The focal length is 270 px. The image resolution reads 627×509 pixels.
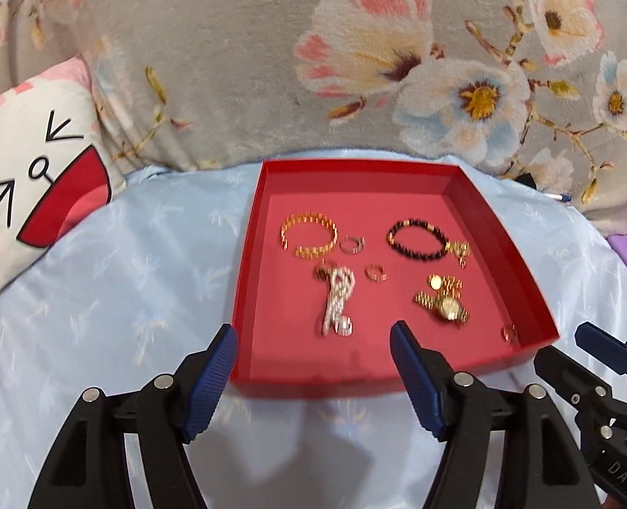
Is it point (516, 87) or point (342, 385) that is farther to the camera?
point (516, 87)

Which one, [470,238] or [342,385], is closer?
[342,385]

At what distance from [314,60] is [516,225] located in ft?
1.136

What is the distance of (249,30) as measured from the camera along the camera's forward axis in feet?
0.841

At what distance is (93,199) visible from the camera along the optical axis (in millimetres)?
315

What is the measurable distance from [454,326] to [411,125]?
29.4cm

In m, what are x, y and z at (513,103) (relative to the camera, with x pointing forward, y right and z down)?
(0.282, 0.300, -0.225)

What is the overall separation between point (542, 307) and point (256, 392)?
23.0cm

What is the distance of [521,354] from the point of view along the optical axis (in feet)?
0.479

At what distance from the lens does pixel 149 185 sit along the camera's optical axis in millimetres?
367

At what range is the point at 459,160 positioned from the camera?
0.373 metres

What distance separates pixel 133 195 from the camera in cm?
33.7

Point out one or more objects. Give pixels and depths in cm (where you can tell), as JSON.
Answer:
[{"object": "shallow red cardboard tray", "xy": [245, 285], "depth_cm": 19.4}, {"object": "small gold hoop ring", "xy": [509, 332]}, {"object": "gold-banded wristwatch", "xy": [446, 308], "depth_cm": 20.7}, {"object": "gold charm", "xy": [460, 250], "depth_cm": 26.7}, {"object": "pale blue satin sheet", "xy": [89, 298], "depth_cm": 22.1}, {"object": "little gold ring", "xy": [375, 272]}]

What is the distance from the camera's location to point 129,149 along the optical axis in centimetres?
40.3

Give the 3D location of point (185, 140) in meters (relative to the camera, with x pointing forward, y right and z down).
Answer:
(0.390, -0.212, -0.189)

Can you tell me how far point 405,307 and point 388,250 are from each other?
0.067m

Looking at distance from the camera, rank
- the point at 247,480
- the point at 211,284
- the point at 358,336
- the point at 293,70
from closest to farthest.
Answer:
the point at 247,480, the point at 358,336, the point at 211,284, the point at 293,70

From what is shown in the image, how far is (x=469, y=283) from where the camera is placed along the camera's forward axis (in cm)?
23.9
